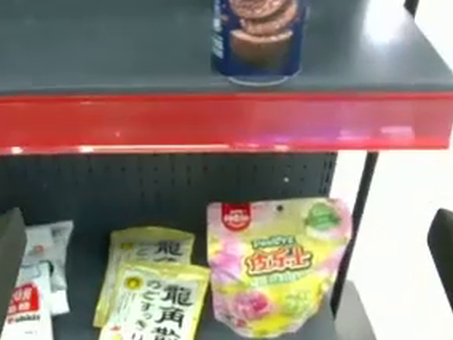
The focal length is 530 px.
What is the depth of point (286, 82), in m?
0.356
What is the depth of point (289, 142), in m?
0.369
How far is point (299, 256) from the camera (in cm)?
64.7
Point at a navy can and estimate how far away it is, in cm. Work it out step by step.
Pixel: (263, 16)
Endpoints: (213, 19), (306, 22)
Span in pixels = sqrt((306 - 213)^2 + (22 - 19)^2) = 93 px
Real span: about 5.9 cm
Depth = focal length * real span / span in pixels = 530 * 5.9 / 93 = 33.6 cm
